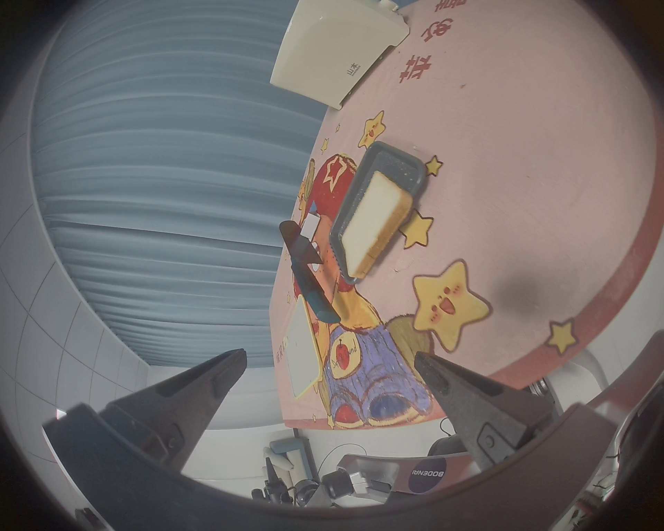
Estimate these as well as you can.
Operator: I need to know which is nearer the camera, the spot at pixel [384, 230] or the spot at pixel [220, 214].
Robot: the spot at pixel [384, 230]
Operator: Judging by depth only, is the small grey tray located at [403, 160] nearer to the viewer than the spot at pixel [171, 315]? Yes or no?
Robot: yes
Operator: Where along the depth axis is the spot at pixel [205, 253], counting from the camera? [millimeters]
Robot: 1073 mm
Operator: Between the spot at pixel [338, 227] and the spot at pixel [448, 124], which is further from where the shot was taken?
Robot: the spot at pixel [338, 227]
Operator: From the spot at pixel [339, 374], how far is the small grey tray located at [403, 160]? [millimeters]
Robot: 280 mm
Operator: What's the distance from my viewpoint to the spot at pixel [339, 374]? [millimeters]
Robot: 238 mm
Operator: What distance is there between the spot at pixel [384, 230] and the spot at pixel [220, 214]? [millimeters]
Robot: 1108 mm
